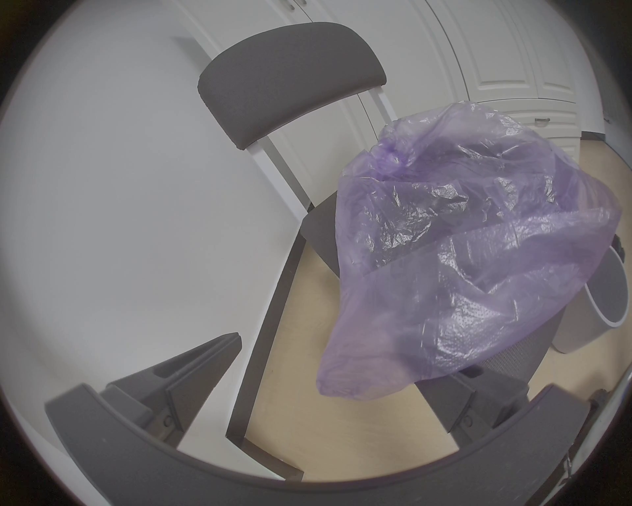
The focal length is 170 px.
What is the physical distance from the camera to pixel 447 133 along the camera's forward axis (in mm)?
184

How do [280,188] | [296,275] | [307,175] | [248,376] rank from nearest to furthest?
[280,188]
[248,376]
[307,175]
[296,275]

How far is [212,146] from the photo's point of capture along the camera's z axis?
61.3cm

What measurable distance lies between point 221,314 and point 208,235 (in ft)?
0.95

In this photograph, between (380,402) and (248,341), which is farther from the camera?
(248,341)

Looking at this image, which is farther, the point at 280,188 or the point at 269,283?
the point at 269,283

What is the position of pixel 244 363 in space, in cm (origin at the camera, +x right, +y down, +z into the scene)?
(-27.3, 42.1, 55.6)

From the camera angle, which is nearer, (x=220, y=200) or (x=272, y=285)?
(x=220, y=200)

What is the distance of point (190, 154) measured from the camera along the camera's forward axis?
52.1 centimetres

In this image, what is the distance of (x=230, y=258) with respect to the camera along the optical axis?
0.63 m

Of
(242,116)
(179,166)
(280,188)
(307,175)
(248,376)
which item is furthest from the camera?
(307,175)

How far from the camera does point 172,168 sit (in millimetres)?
456

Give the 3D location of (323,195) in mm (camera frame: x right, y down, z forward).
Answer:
(38, -283, 798)

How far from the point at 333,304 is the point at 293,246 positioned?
448 mm

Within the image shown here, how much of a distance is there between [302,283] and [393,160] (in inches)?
28.51

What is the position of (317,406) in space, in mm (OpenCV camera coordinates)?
(4, 490, 430)

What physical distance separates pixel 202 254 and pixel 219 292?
0.474ft

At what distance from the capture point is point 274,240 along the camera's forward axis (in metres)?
0.87

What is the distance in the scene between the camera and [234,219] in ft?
2.21

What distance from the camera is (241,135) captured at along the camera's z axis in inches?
9.34

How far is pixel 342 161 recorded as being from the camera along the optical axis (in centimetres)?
66.5

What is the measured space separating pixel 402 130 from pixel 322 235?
0.21 m

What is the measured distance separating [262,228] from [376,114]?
2.269ft
